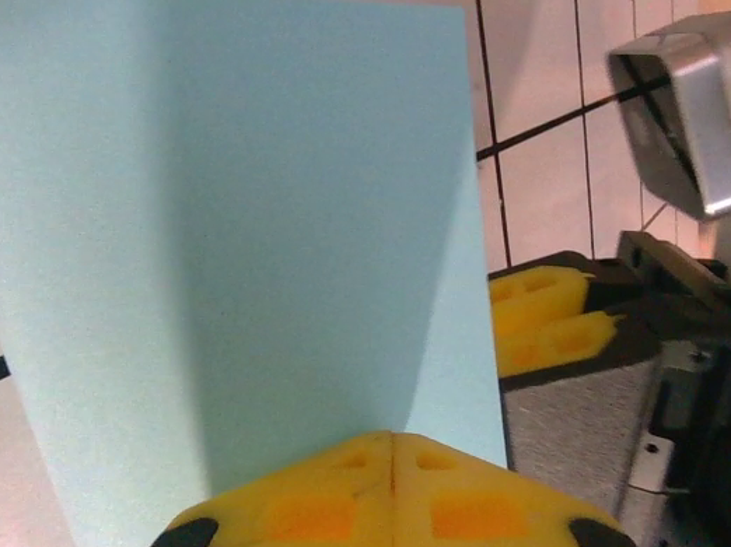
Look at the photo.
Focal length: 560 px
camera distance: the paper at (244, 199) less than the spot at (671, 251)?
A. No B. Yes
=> B. Yes
